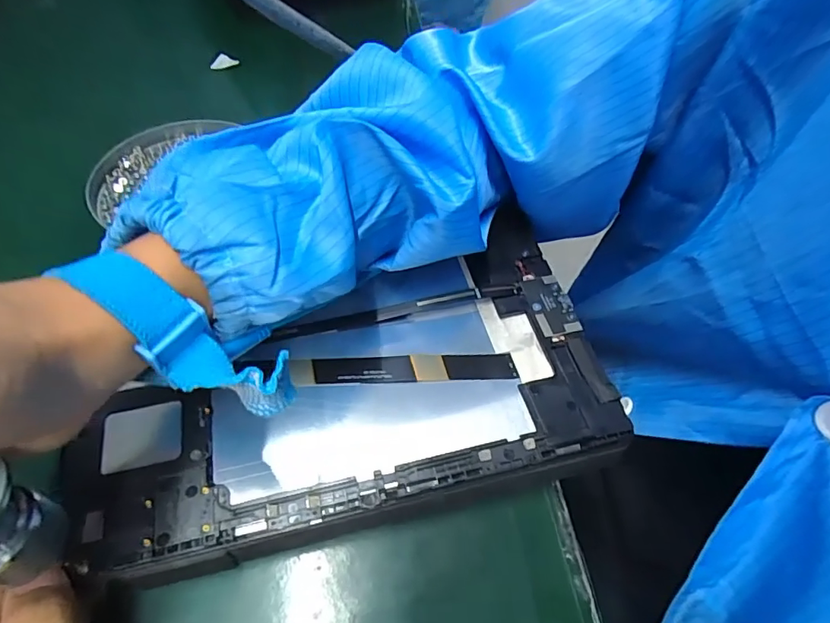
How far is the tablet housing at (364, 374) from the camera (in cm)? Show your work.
Endpoints: (72, 565), (581, 323)
Actual size: about 26.3 cm
Size in pixels = sqrt((581 - 72)^2 + (565 - 323)^2) = 564 px
Focal length: about 500 px
Depth = focal length * actual size / size in pixels = 500 * 26.3 / 564 = 23.3 cm
